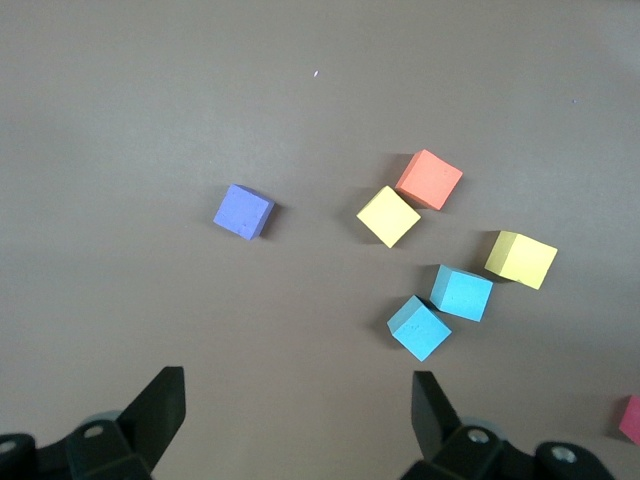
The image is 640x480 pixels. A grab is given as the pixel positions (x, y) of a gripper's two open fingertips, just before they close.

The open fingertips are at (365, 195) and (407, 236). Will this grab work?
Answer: Yes

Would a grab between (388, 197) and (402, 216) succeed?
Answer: No

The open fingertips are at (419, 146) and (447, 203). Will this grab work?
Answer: Yes

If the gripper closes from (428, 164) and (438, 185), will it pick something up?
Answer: No

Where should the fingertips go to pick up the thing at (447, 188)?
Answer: [[400, 165], [451, 196]]

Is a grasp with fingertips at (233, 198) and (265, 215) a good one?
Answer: No

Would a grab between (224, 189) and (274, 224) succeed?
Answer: Yes

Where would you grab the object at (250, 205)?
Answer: [[228, 233], [267, 189]]

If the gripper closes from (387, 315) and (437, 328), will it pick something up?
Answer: No

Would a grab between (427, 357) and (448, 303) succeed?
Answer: No

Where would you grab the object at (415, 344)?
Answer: [[396, 341], [428, 300]]

